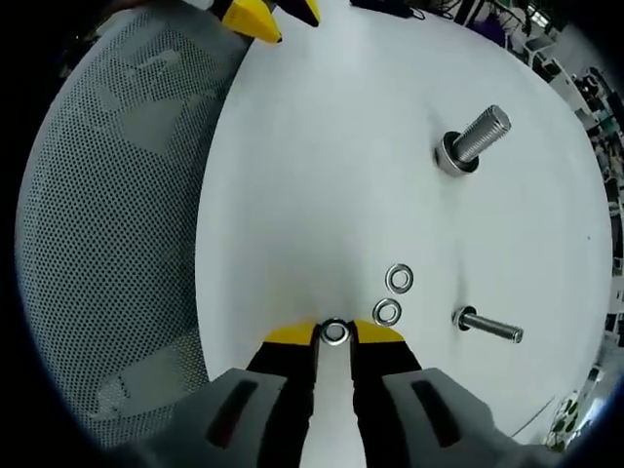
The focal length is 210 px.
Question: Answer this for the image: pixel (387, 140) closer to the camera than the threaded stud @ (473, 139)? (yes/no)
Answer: no

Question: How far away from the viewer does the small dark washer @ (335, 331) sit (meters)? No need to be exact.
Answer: 0.12 m

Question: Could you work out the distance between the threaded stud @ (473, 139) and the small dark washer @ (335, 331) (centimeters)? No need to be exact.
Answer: 16 cm

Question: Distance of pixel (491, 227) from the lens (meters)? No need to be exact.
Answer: 0.13 m

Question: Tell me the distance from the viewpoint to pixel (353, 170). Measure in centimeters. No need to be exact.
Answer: 14 cm

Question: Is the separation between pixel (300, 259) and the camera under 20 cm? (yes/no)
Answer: yes

